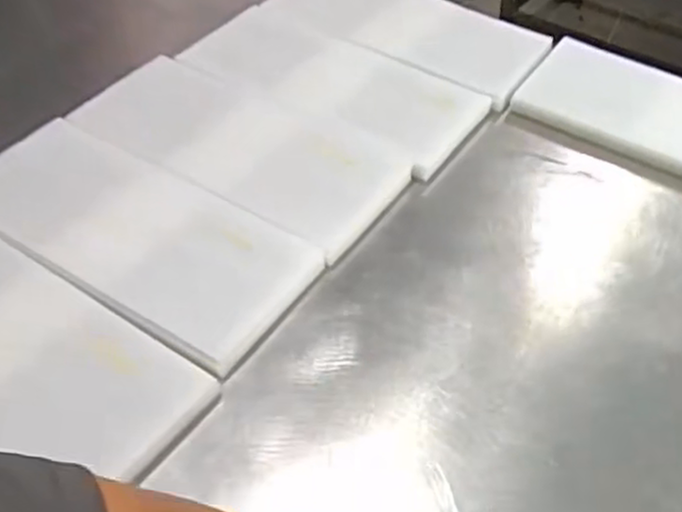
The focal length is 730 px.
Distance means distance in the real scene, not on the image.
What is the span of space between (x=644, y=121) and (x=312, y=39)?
0.44 metres

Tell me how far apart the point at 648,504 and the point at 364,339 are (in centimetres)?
28.5

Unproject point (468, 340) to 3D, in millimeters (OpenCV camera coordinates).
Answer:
(121, 80, 682)

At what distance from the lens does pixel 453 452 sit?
61.4 cm

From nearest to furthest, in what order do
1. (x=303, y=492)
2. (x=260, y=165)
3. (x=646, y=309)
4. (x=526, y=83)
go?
(x=303, y=492) < (x=646, y=309) < (x=260, y=165) < (x=526, y=83)

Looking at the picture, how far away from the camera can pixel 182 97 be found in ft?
3.07

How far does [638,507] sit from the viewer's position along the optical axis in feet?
1.84

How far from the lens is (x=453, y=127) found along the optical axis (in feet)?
2.87

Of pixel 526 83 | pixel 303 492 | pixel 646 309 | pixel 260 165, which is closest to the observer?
pixel 303 492

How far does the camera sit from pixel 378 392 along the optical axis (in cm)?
65.7

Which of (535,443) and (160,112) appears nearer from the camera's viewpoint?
(535,443)

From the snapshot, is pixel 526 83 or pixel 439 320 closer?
pixel 439 320

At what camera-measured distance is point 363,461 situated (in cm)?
62.1

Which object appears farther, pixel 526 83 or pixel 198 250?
pixel 526 83

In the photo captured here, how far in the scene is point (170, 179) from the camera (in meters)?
0.82

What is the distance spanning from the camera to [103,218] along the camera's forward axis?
0.79 meters

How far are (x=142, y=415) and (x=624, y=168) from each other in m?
0.59

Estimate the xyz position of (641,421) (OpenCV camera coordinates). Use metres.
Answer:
(0.261, 0.144, 0.612)

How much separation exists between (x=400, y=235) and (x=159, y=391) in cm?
28.6

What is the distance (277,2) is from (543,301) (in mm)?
588

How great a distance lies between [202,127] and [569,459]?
1.832 feet

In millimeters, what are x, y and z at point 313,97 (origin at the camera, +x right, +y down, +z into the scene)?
(-33, -194, 904)

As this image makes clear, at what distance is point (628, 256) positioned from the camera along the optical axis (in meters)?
0.73
